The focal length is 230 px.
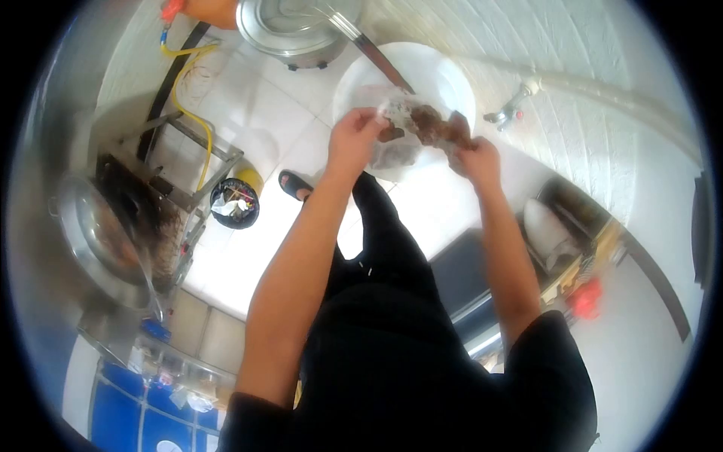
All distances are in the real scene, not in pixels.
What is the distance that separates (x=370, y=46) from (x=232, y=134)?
101.0 centimetres

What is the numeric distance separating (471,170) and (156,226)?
1.019 meters

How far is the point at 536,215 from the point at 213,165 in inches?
112.41

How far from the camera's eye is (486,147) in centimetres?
37.1

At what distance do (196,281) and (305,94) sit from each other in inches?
83.60

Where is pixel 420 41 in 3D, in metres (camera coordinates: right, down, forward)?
(0.236, -0.722, 0.635)

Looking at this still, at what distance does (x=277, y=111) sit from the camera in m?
1.080

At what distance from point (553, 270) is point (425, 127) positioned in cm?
190.0

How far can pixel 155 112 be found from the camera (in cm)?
82.8

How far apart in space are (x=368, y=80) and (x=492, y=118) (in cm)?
39.2

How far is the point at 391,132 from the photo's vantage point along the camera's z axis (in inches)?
24.46

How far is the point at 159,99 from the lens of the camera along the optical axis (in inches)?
30.89

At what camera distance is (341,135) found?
0.344 meters

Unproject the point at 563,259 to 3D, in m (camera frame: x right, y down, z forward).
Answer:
(1.862, 0.259, 1.461)

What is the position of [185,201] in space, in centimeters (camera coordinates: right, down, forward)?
(-61.0, -10.3, 64.4)

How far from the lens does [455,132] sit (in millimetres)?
430

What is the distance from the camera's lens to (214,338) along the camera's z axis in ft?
5.980

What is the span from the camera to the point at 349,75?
0.568 meters
